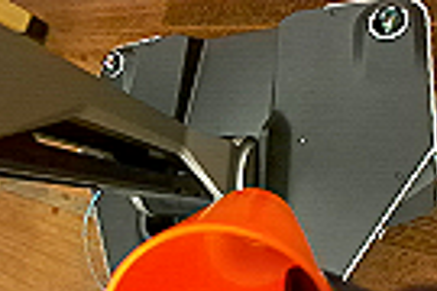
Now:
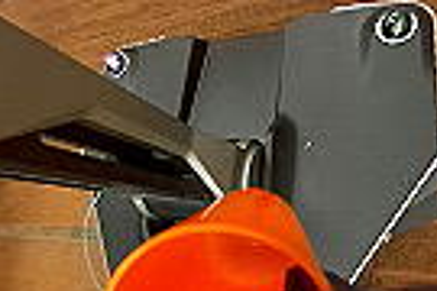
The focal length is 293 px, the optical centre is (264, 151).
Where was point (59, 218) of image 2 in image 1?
hidden
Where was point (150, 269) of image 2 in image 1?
on the gripper
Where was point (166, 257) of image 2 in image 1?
on the gripper
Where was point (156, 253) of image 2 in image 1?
on the gripper
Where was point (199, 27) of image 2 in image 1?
out of view
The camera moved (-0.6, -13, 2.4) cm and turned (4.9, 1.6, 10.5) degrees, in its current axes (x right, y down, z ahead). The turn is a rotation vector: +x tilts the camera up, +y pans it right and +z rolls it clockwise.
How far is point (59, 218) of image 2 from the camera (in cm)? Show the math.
In image 1: hidden, so can't triangulate
Depth by eye ≈ 95.3 cm
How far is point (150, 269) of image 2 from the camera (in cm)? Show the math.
In image 1: it moves with the camera, so can't triangulate
Depth by eye ≈ 12.9 cm
